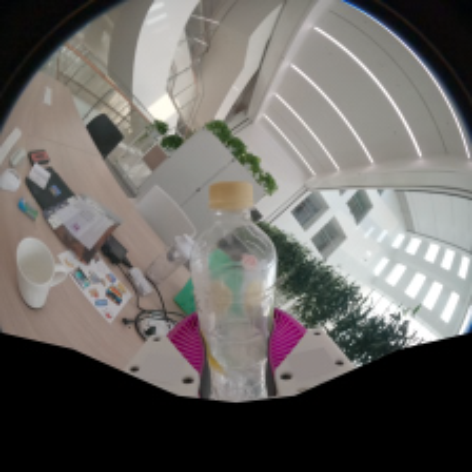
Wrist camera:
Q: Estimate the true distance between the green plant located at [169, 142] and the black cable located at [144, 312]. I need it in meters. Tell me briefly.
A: Somewhere around 3.160m.
